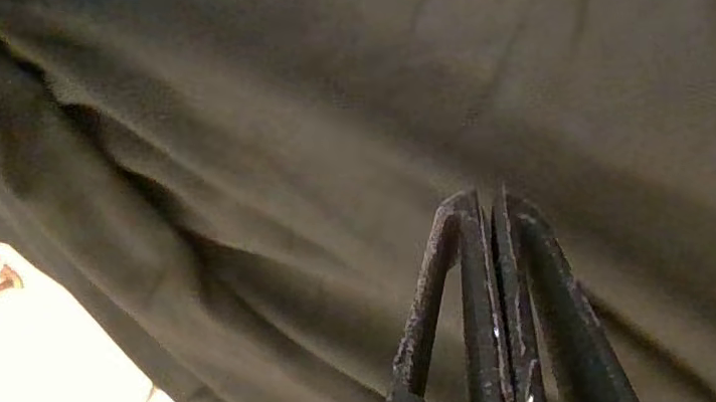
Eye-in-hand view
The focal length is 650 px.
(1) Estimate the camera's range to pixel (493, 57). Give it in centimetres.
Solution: ~15.3 cm
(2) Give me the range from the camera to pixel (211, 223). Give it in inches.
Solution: ~8.0 in
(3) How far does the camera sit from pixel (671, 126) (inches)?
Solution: ~5.2 in
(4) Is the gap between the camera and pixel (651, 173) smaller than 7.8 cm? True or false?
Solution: false
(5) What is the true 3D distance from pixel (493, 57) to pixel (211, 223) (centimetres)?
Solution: ~10.0 cm
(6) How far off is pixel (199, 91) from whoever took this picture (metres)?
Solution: ~0.190 m
